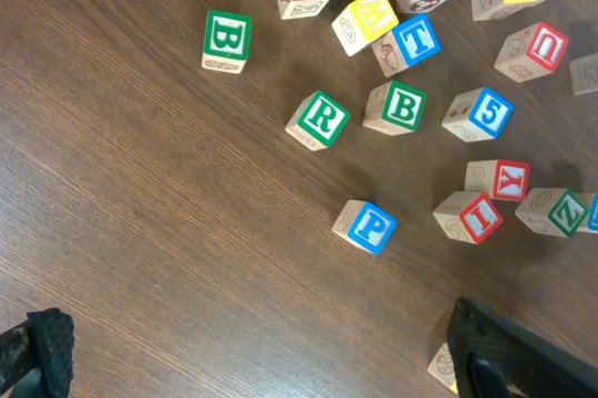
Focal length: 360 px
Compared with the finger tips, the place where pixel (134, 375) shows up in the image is lower.
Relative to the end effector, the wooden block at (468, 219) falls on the right.
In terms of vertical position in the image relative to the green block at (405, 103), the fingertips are further down.
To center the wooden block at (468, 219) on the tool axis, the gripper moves 6.7 inches right and 2.5 inches down.
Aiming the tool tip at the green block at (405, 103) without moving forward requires 4.5 inches right and 0.8 inches up.
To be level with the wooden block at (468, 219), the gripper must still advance 6.8 inches.
